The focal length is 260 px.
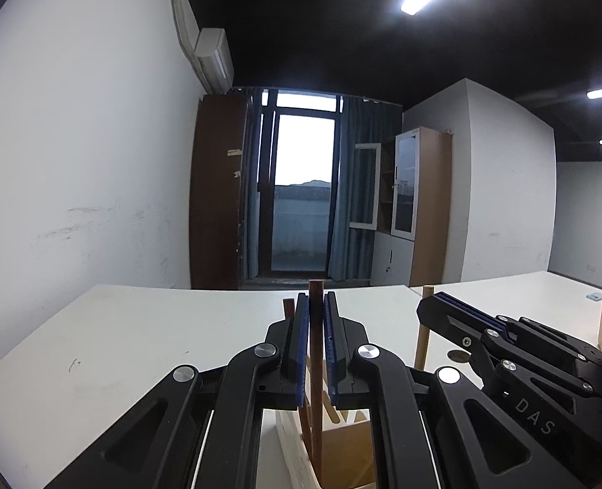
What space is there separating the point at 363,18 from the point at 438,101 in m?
1.208

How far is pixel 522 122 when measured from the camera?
1.748 meters

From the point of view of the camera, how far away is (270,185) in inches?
120.63

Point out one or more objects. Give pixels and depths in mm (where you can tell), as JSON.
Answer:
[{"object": "dark-brown stick", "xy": [316, 366], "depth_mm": 119}, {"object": "slotted cream plastic caddy", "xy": [311, 473]}]

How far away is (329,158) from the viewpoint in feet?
10.141

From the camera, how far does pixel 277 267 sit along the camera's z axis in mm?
3301

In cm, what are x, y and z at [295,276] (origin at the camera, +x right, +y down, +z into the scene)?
(-7.4, 39.4, 318.2)

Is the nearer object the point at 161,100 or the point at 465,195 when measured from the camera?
the point at 161,100

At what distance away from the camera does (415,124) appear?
2589mm

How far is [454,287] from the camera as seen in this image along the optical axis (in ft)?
2.845

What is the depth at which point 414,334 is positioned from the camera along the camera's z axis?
1.833ft

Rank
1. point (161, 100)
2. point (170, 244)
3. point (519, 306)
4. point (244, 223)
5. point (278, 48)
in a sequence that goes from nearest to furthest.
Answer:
point (519, 306) < point (161, 100) < point (170, 244) < point (278, 48) < point (244, 223)

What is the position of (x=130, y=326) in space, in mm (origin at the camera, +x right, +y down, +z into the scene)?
(-415, 199, 511)

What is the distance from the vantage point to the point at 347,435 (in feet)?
0.507

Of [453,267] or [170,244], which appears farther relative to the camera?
[453,267]

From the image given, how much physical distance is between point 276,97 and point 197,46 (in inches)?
62.81

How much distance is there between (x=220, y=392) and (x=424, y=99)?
3408 millimetres

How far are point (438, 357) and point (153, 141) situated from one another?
1562 mm
